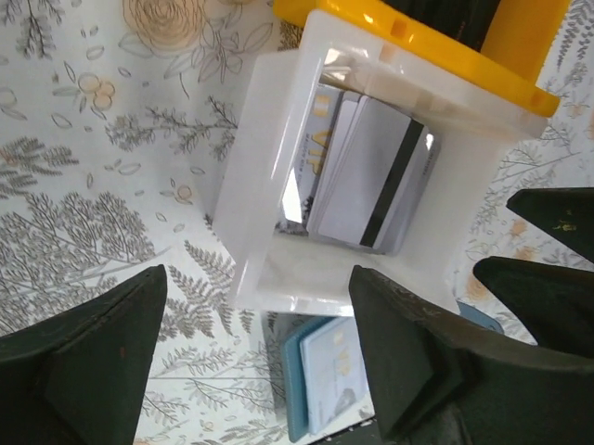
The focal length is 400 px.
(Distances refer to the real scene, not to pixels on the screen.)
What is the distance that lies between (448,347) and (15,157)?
7.90 inches

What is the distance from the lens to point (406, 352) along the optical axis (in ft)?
0.32

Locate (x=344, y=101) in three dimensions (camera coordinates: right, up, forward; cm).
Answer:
(2.7, 7.0, 23.3)

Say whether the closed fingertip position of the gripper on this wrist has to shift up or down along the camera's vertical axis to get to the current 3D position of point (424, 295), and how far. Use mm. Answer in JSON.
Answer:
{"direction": "down", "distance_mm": 25}

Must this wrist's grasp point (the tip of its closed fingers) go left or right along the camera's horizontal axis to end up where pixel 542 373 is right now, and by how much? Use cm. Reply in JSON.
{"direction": "right", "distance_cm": 4.4}

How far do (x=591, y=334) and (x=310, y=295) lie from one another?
11.5 centimetres

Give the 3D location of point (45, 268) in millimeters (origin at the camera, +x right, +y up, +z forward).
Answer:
(-134, -25, 203)

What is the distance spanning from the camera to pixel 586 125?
0.35 m

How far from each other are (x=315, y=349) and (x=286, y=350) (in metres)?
0.02

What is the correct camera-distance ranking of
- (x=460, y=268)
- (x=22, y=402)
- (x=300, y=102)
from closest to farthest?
(x=22, y=402), (x=300, y=102), (x=460, y=268)

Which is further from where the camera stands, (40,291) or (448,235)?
(448,235)

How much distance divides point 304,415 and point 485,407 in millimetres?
256

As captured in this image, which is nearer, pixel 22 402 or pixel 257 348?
pixel 22 402

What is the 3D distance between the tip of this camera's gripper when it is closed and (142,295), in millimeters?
46

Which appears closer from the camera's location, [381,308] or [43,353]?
[43,353]

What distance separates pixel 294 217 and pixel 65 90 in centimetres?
13.8

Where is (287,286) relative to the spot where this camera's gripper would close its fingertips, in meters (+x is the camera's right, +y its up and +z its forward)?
(0.009, -0.009, 0.032)

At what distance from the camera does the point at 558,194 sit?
211 mm

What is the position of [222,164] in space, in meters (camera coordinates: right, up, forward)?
(-0.043, 0.033, 0.226)

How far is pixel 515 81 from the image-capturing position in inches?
7.44

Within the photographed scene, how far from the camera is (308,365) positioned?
0.27 metres

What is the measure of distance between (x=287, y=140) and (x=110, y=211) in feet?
0.37

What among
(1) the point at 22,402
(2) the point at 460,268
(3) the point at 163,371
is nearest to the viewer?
(1) the point at 22,402

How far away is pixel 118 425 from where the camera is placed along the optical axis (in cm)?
9.8

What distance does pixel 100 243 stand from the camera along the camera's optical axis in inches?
8.29

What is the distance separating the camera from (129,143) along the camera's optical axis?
0.20 m

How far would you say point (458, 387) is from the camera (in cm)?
7.3
